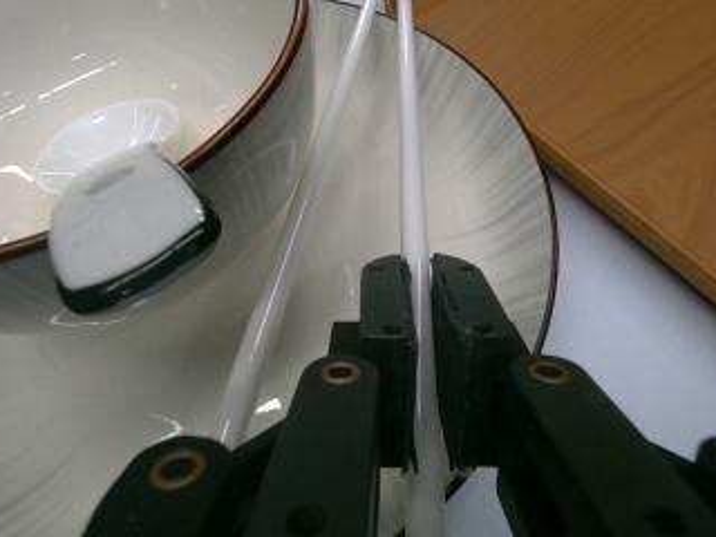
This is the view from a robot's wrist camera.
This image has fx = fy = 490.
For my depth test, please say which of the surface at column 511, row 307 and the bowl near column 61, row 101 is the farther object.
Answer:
bowl near column 61, row 101
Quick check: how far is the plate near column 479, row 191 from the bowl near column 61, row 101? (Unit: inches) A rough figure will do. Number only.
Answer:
5
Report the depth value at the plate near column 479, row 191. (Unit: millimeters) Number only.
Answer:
140
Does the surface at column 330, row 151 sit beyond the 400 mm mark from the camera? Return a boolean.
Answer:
False
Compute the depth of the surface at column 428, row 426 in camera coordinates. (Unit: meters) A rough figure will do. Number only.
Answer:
0.08
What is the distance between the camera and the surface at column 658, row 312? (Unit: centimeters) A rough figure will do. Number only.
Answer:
14
